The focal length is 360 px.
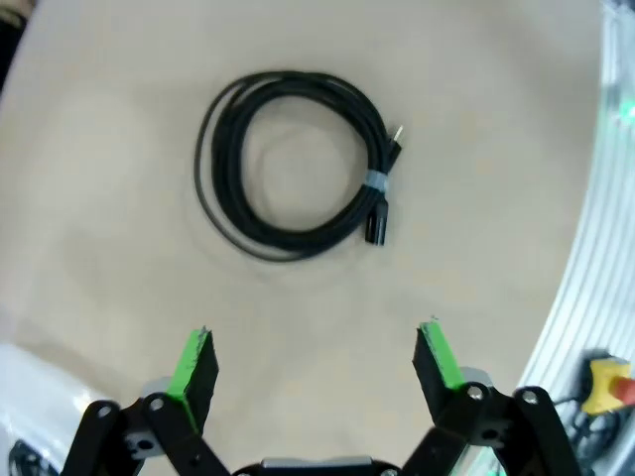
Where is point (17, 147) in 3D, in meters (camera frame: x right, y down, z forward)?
(-0.305, -0.099, 0.265)

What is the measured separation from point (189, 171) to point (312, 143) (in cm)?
9.8

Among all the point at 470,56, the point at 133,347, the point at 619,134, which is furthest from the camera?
the point at 619,134

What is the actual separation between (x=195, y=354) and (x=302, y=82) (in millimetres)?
207

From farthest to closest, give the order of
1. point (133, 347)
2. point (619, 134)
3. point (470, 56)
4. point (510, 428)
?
point (619, 134), point (133, 347), point (470, 56), point (510, 428)

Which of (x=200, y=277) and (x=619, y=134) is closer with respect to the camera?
(x=200, y=277)

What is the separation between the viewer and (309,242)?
25.9 cm

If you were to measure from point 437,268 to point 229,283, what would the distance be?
16.3 centimetres

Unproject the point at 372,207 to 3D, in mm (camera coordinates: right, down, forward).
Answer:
(39, -26, 249)

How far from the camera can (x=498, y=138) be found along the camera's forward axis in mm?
260

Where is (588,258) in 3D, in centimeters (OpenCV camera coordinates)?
(39.4, 2.0, 41.5)

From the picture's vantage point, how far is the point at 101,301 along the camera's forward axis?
0.28 m

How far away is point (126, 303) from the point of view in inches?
10.98

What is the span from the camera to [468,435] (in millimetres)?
78

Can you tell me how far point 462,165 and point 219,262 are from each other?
0.675 feet

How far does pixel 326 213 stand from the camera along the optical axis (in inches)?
10.58

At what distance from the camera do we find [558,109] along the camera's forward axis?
0.26 m

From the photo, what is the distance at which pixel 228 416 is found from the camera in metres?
0.29

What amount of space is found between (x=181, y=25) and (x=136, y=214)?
168 millimetres

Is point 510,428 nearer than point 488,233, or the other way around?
point 510,428

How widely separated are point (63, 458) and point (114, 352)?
11.7cm

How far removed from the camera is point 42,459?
0.23 meters

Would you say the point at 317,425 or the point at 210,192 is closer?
the point at 210,192
